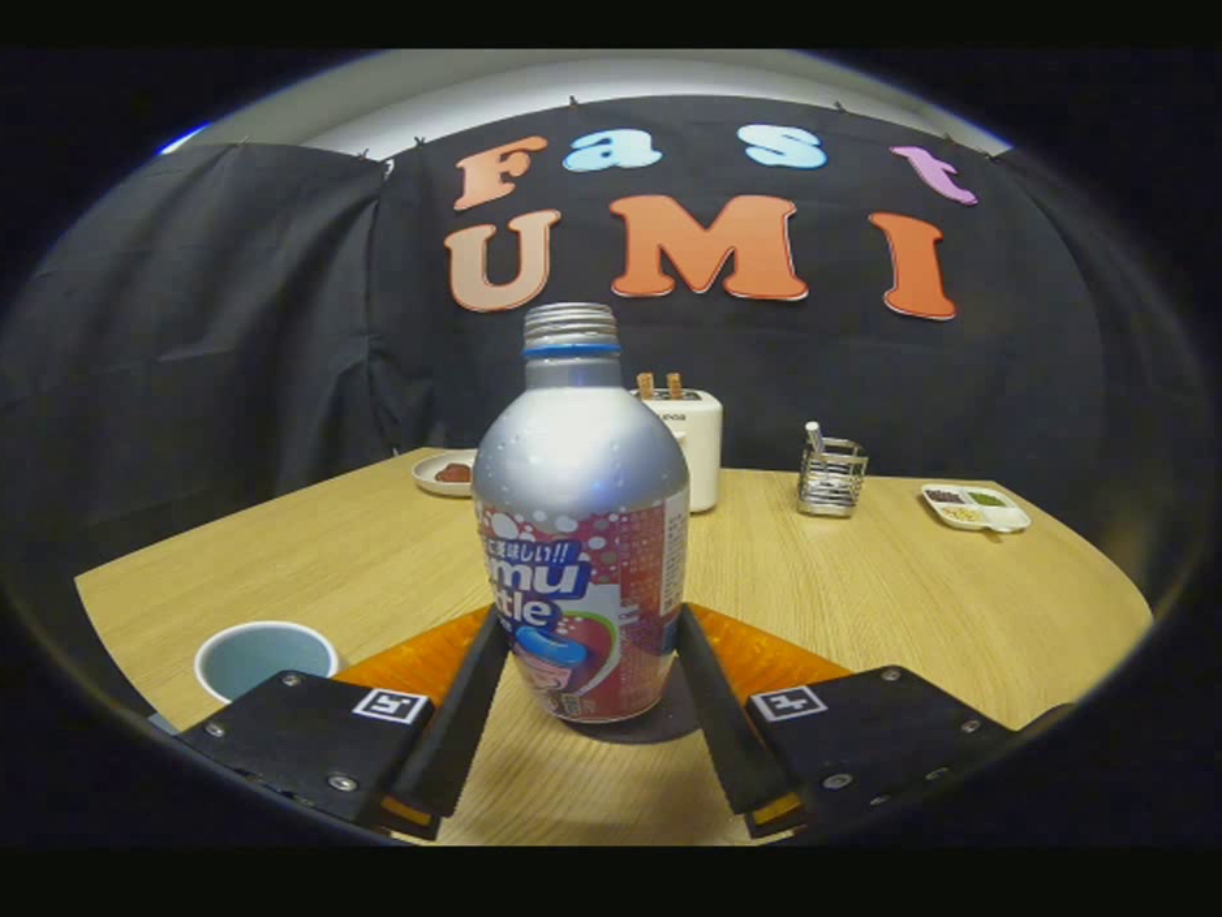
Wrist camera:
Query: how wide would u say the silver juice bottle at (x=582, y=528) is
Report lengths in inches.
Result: Around 2.3 inches
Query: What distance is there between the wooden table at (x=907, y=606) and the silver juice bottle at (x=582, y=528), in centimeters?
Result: Around 37.9 centimeters
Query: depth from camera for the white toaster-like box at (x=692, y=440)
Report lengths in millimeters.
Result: Around 496 millimeters
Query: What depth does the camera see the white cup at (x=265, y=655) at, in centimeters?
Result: Around 15.4 centimeters
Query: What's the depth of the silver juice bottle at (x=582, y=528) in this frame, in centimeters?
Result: Around 10.4 centimeters
